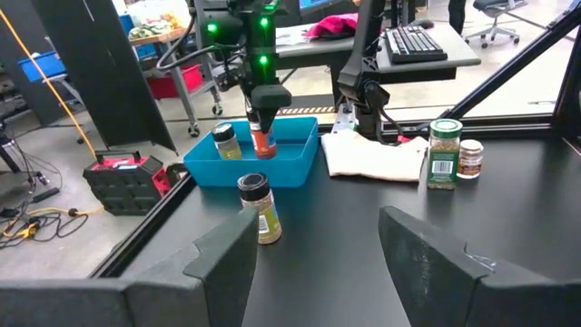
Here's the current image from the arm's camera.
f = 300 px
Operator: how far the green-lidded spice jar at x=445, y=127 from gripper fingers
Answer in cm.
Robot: 40.7 cm
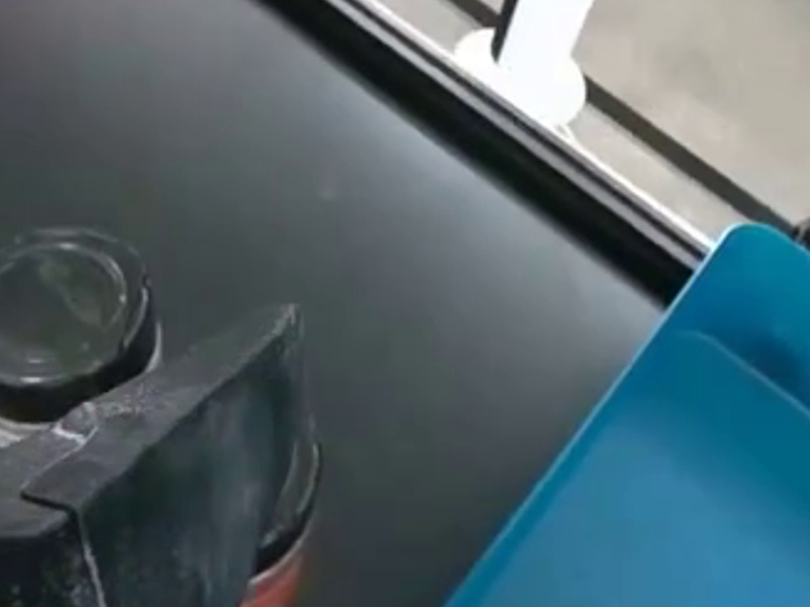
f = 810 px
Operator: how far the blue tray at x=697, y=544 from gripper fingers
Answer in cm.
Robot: 22.6 cm
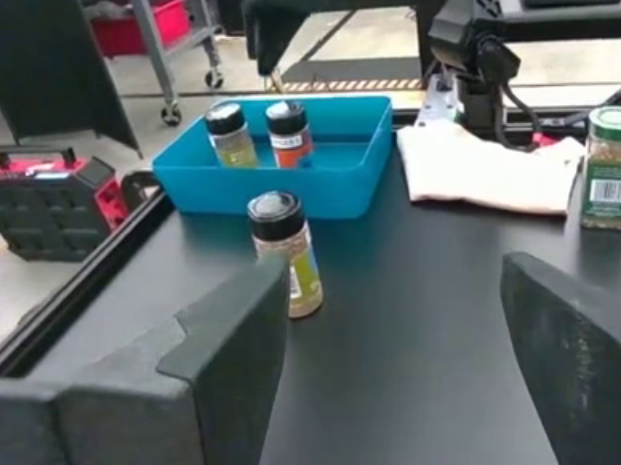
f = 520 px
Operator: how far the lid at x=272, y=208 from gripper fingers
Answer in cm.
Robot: 30.2 cm
